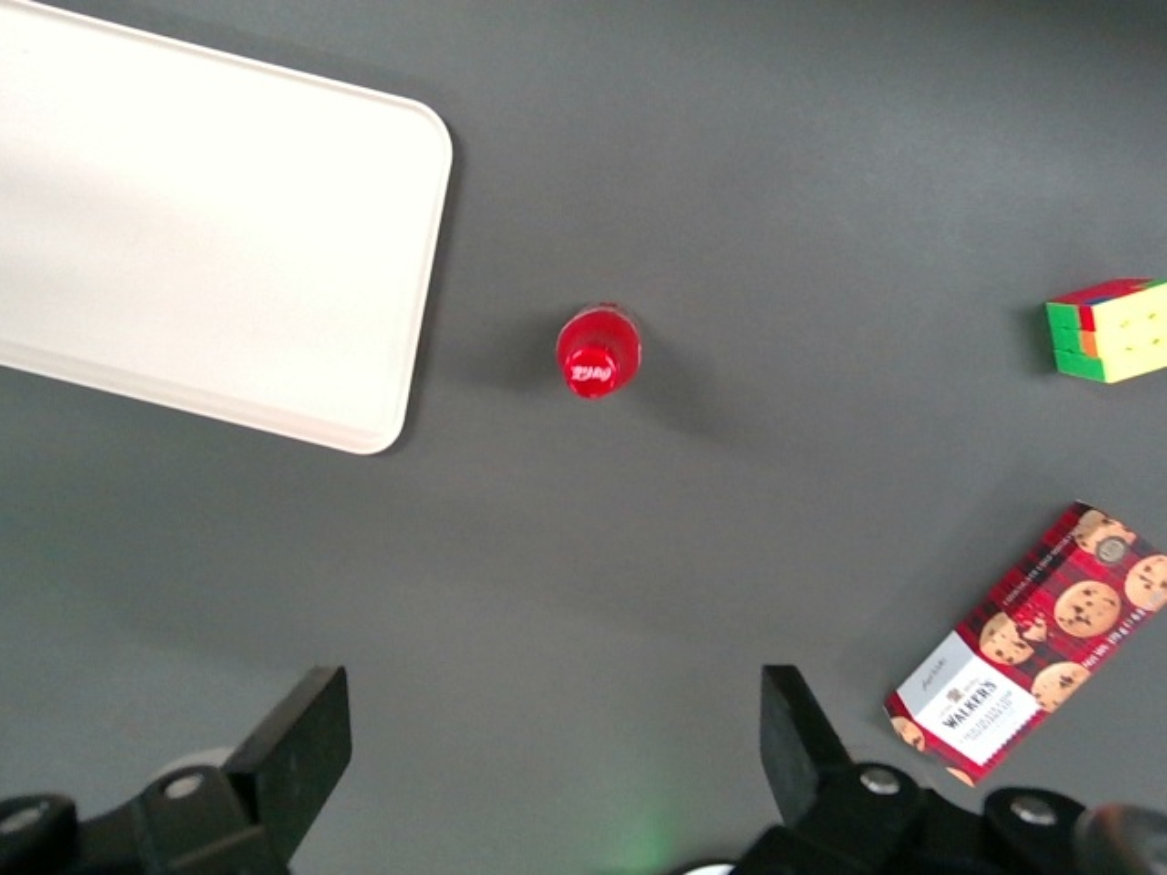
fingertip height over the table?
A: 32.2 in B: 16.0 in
B
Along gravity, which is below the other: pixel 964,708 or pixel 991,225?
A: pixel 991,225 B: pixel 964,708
A
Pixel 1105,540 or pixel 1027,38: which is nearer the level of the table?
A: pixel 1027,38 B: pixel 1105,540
A
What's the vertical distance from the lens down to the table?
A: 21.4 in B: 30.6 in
A
